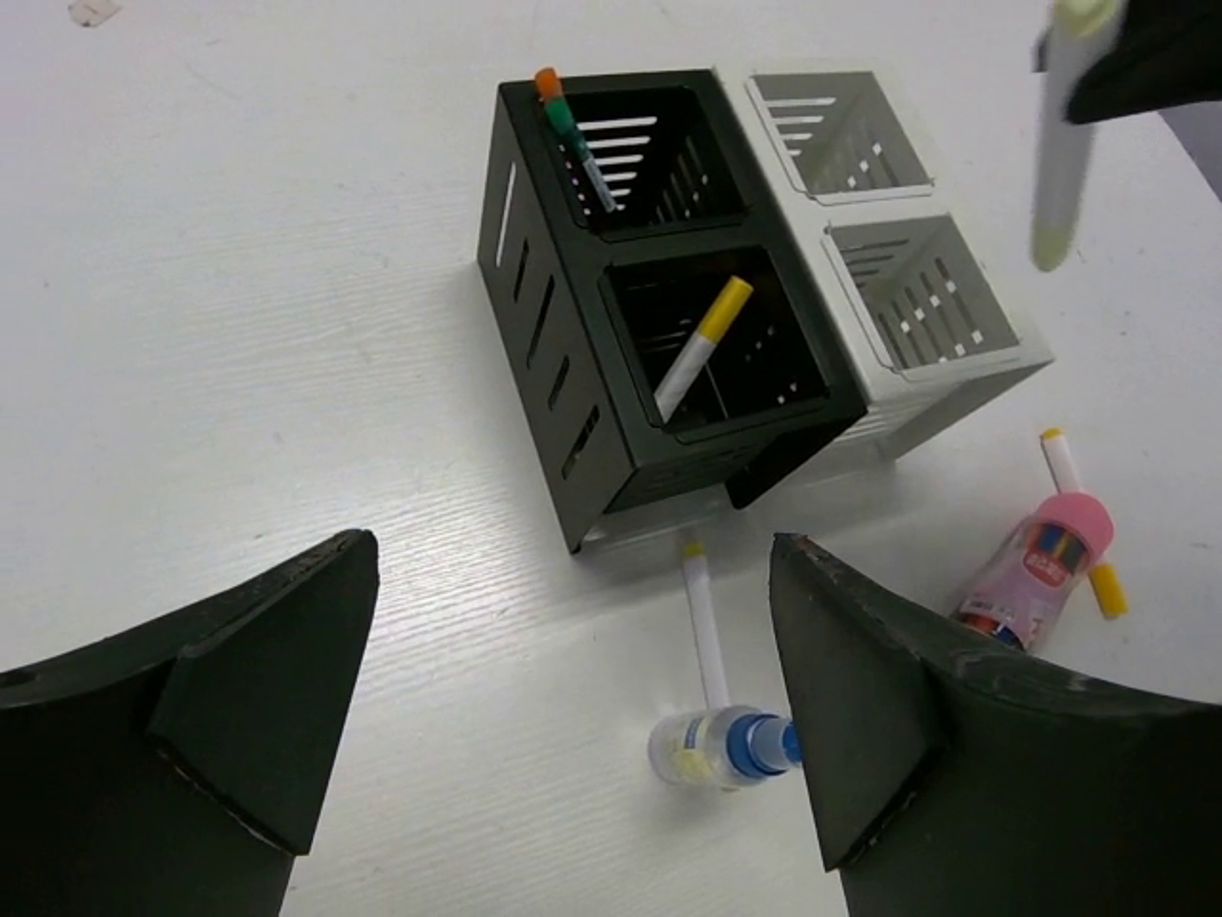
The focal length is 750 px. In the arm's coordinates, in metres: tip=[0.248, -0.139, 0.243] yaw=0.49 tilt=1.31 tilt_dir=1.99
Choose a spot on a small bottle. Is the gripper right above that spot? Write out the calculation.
Small bottle: pixel (732, 746)
Going straight down, the gripper lands at: (465, 692)
Gap right in the image ≈ 0.093 m
Gap up in the image ≈ -0.028 m
Image right, in the arm's axes = (cos(yaw), sin(yaw)) = (cos(0.49), sin(0.49)) = (0.882, 0.471)
Image up, in the arm's axes = (-sin(yaw), cos(yaw)) = (-0.471, 0.882)
Move = gap right · image right + gap up · image up = 0.093 · (0.882, 0.471) + (-0.028) · (-0.471, 0.882) = (0.095, 0.019) m
Target = tip + move = (0.248, -0.139) + (0.095, 0.019) = (0.343, -0.120) m
Length of the move = √(0.095² + 0.019²) = 0.097 m
Lined up (within 0.02 m)? 0.097 ≥ 0.02, so no
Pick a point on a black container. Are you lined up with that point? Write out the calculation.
Black container: pixel (600, 295)
Going straight down, the gripper lands at: (465, 692)
Gap right in the image ≈ 0.032 m
Gap up in the image ≈ 0.139 m
Image right, in the arm's axes = (cos(yaw), sin(yaw)) = (cos(0.49), sin(0.49)) = (0.882, 0.471)
Image up, in the arm's axes = (-sin(yaw), cos(yaw)) = (-0.471, 0.882)
Move = gap right · image right + gap up · image up = 0.032 · (0.882, 0.471) + 0.139 · (-0.471, 0.882) = (-0.037, 0.138) m
Target = tip + move = (0.248, -0.139) + (-0.037, 0.138) = (0.211, -0.001) m
Length of the move = √((-0.037)² + 0.138²) = 0.143 m
Lined up (within 0.02 m)? 0.143 ≥ 0.02, so no
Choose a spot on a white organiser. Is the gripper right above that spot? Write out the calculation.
White organiser: pixel (936, 339)
Going straight down, the gripper lands at: (465, 692)
Gap right in the image ≈ 0.224 m
Gap up in the image ≈ 0.174 m
Image right, in the arm's axes = (cos(yaw), sin(yaw)) = (cos(0.49), sin(0.49)) = (0.882, 0.471)
Image up, in the arm's axes = (-sin(yaw), cos(yaw)) = (-0.471, 0.882)
Move = gap right · image right + gap up · image up = 0.224 · (0.882, 0.471) + 0.174 · (-0.471, 0.882) = (0.116, 0.259) m
Target = tip + move = (0.248, -0.139) + (0.116, 0.259) = (0.364, 0.120) m
Length of the move = √(0.116² + 0.259²) = 0.284 m
Lined up (within 0.02 m)? 0.284 ≥ 0.02, so no
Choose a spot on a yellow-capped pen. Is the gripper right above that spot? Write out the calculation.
Yellow-capped pen: pixel (736, 291)
Going straight down, the gripper lands at: (465, 692)
Gap right in the image ≈ 0.099 m
Gap up in the image ≈ 0.164 m
Image right, in the arm's axes = (cos(yaw), sin(yaw)) = (cos(0.49), sin(0.49)) = (0.882, 0.471)
Image up, in the arm's axes = (-sin(yaw), cos(yaw)) = (-0.471, 0.882)
Move = gap right · image right + gap up · image up = 0.099 · (0.882, 0.471) + 0.164 · (-0.471, 0.882) = (0.010, 0.191) m
Target = tip + move = (0.248, -0.139) + (0.010, 0.191) = (0.258, 0.052) m
Length of the move = √(0.010² + 0.191²) = 0.191 m
Lined up (within 0.02 m)? 0.191 ≥ 0.02, so no
